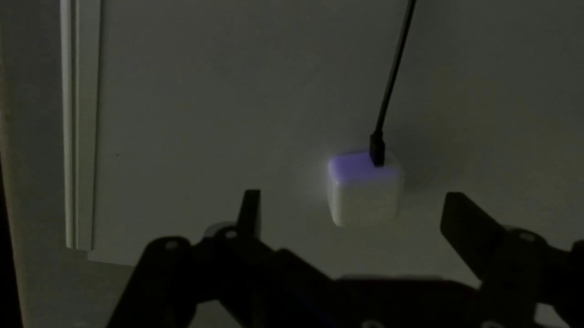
Q1. Set the gripper width for the white plug near (366, 186): how wide is it?
A. 31.9 centimeters B. 9.0 centimeters C. 16.9 centimeters D. 4.8 centimeters
A1. D

Q2. Guess how far the white plug near (366, 186) is from the lens.
A. 21.0 centimeters B. 94.1 centimeters C. 9.9 centimeters D. 44.5 centimeters
A2. A

